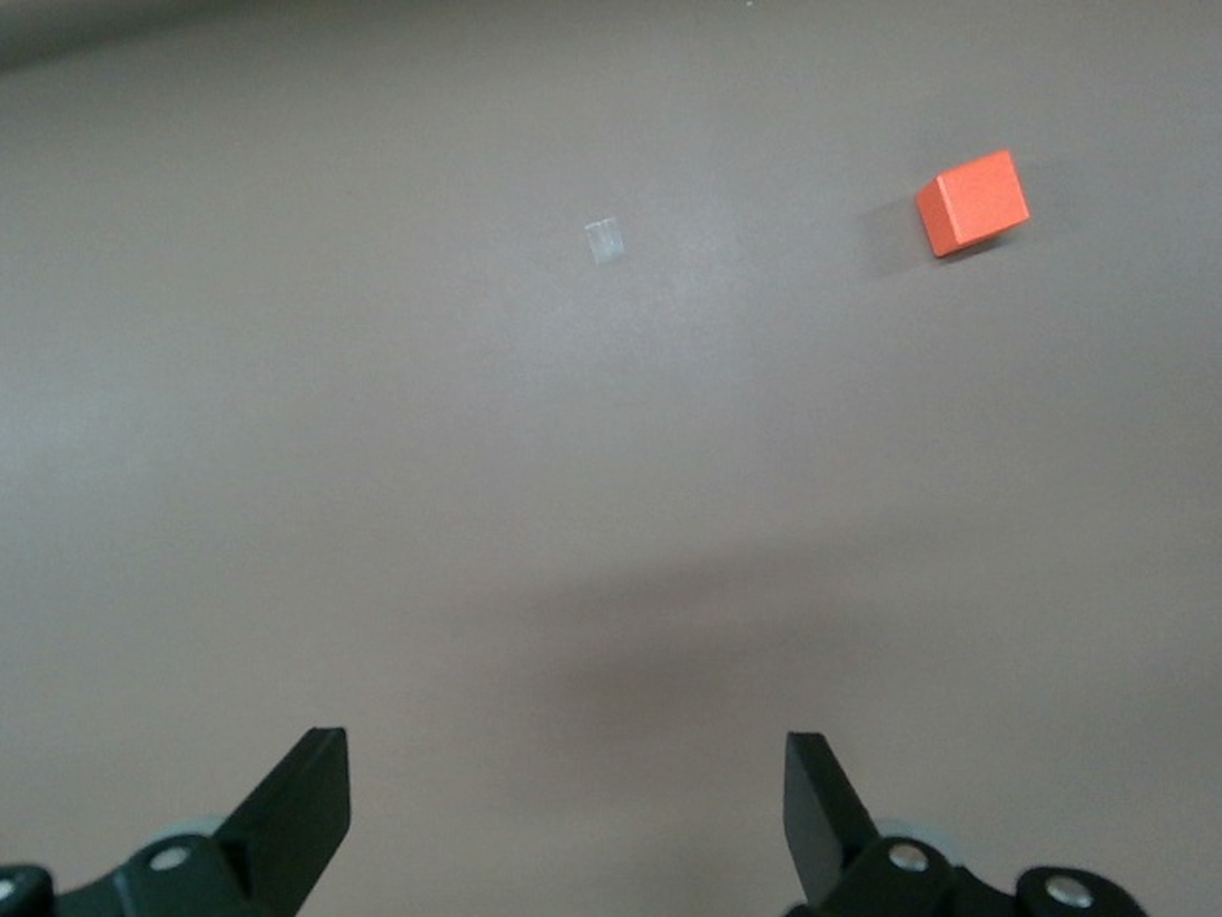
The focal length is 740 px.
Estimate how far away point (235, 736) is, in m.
0.626
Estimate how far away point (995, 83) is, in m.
0.524
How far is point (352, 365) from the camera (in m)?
0.585
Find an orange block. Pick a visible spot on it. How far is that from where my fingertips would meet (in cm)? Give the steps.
Where the fingertips would meet: pixel (570, 746), depth ≈ 16.4 cm
Orange block: pixel (972, 203), depth ≈ 49.4 cm
Forward = object depth − fingertip depth = 49.4 − 16.4 = 33.0 cm
Right of the fingertips ≈ 25.0 cm
Down from the fingertips ≈ -24.0 cm
Total distance = √(forward² + right² + down²) = √(33.0² + 25.0² + (-24.0)²) = 47.9 cm
